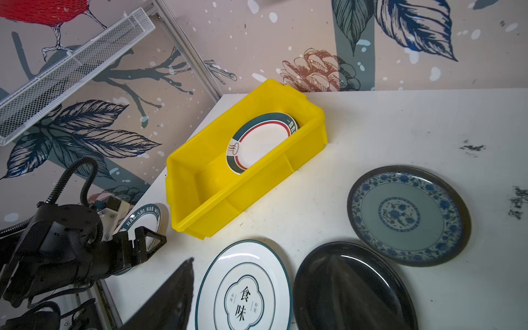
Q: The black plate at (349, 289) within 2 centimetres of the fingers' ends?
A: no
